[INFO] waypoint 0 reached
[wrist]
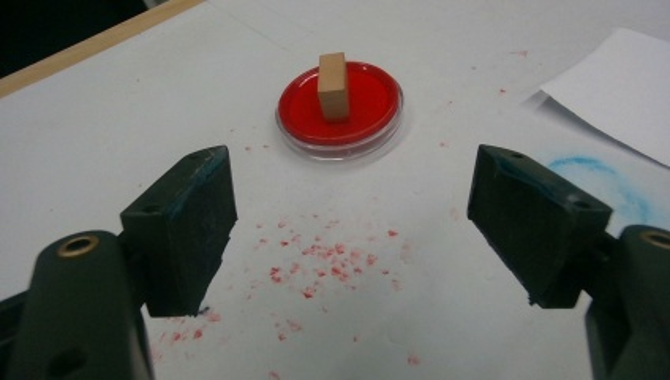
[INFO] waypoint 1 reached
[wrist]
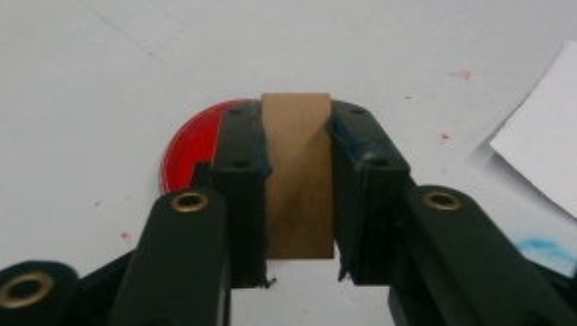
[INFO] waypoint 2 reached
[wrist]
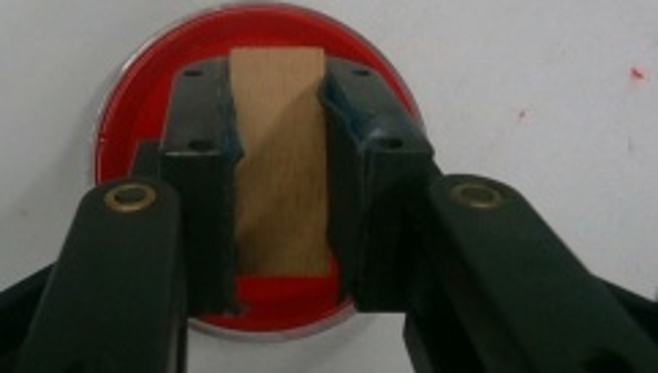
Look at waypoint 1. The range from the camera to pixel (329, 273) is 193 mm.
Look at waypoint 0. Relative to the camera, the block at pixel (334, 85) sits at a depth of 186 mm.
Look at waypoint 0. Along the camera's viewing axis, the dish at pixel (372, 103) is 209 mm out.
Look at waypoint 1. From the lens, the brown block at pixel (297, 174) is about 103 mm away.
